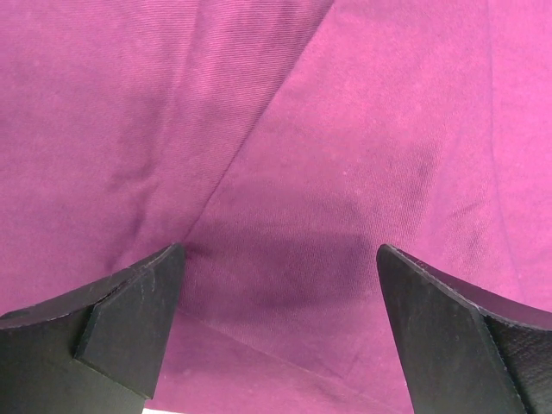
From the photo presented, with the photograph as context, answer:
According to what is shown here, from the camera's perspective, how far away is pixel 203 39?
13.9 centimetres

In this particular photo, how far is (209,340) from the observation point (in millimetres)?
168

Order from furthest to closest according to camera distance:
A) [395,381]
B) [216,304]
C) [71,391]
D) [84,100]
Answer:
[395,381] > [216,304] > [84,100] > [71,391]

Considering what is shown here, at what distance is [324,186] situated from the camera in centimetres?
15.2

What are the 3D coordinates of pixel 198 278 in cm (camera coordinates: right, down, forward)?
(-3.9, 3.0, 15.7)

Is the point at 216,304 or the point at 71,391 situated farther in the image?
the point at 216,304

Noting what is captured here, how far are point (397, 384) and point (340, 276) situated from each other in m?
0.084

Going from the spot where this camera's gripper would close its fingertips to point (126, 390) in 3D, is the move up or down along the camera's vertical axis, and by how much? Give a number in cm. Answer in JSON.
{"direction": "down", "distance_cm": 3.3}

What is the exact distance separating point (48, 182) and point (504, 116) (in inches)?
8.39

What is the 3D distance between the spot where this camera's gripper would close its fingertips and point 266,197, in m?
0.025

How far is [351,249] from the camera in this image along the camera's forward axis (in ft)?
0.522

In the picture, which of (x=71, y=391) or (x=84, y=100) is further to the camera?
(x=84, y=100)

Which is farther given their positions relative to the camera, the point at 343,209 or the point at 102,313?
the point at 343,209

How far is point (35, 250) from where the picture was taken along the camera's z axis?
0.146 metres

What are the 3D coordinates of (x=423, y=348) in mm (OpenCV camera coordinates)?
(43, 41, 102)

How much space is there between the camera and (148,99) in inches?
5.53

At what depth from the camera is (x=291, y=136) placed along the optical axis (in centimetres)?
14.8

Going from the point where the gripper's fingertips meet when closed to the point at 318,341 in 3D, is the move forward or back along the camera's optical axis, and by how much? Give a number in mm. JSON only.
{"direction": "forward", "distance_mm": 29}

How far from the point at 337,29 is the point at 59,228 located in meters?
0.146

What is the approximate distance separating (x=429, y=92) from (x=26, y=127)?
171 millimetres

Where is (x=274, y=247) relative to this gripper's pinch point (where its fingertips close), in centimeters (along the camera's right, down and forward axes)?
(-0.2, -0.2, 0.6)

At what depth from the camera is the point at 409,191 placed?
0.155 m

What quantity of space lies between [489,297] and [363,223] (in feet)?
0.237

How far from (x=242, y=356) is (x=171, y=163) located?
0.103m

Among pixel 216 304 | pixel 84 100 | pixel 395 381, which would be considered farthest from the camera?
pixel 395 381

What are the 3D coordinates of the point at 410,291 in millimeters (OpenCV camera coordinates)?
(43, 26, 113)

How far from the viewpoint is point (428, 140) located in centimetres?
15.3
